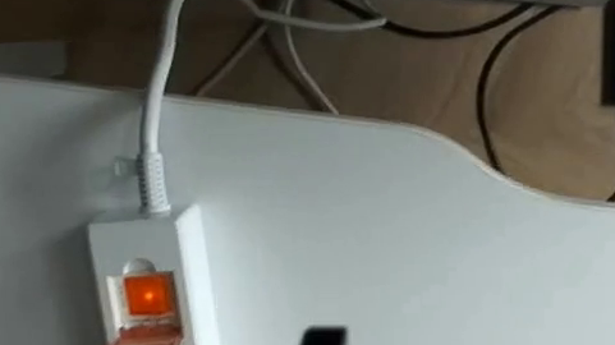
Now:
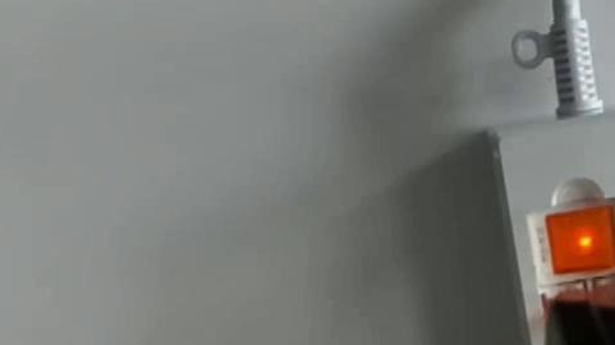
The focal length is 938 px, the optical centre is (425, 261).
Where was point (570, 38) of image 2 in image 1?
[147, 165]
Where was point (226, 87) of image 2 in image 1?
out of view
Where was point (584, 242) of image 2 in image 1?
[149, 296]
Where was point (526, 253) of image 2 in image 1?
[106, 301]
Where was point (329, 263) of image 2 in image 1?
out of view
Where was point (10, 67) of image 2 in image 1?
out of view
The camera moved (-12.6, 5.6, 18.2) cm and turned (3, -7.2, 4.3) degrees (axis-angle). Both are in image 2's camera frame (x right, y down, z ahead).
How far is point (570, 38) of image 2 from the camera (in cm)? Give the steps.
Same point in image 1: (147, 165)
Lens distortion: small
Corrected for the turn = (147, 165) rotated by (-3, 7.2, -4.3) degrees = (268, 233)
Parallax in x = 268 − 570 = -302 px
Pixels from centre = 268 − 425 = -157 px
Depth = (focal length × move right − pixels from centre × move ahead) / parallax = (938 × (-12.6) − (-157) × 18.2) / (-302) = (-11818.8 − (-2857.4)) / (-302) = -8961.4 / (-302) = 29.7 cm
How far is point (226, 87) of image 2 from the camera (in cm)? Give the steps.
Same point in image 1: out of view, so can't triangulate
Depth by eye ≈ 33.1 cm
